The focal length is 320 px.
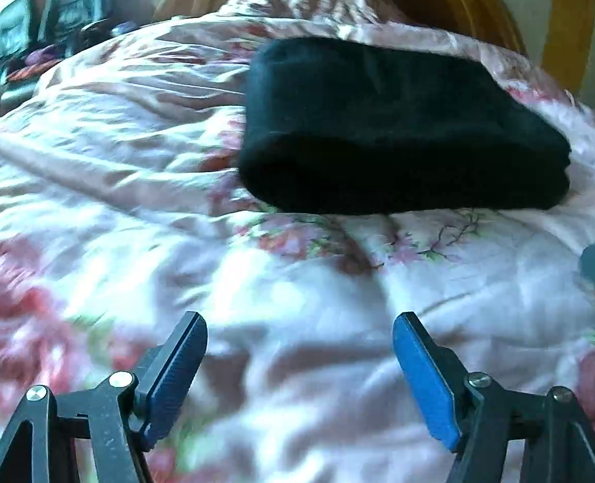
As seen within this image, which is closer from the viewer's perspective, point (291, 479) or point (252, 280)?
point (291, 479)

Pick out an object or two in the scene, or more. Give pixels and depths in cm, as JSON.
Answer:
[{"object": "pink rose-print quilt", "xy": [100, 200], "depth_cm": 20.0}]

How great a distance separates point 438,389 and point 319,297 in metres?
0.075

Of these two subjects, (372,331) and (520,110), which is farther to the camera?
(520,110)

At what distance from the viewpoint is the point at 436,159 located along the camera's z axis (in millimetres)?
188

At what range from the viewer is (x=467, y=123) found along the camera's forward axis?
209 mm

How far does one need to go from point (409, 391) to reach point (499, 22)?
2115mm

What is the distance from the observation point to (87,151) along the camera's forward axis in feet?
0.726

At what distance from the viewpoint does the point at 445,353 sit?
0.085 meters

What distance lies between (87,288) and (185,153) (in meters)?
0.149

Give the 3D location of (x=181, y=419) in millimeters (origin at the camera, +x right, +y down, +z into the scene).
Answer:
(-47, 73, 108)

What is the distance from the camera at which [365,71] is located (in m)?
0.269

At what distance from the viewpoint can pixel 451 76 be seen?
0.272m

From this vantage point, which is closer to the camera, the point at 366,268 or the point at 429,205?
the point at 366,268

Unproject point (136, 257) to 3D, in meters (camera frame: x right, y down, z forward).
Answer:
(-0.089, 0.010, 0.159)

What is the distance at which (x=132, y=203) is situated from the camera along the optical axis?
0.202 metres

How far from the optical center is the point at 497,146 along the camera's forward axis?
0.189 metres

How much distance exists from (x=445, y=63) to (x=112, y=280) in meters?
0.369
